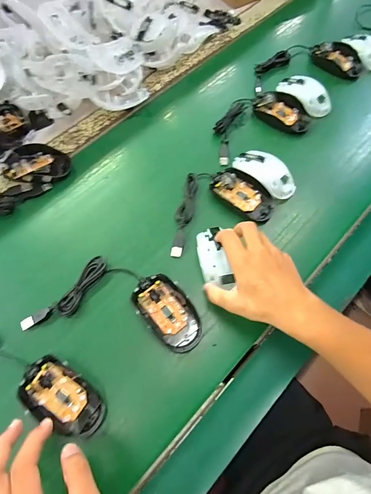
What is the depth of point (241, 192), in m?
0.462
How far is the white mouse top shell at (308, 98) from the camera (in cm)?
56.0
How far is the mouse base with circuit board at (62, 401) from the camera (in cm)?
36.2
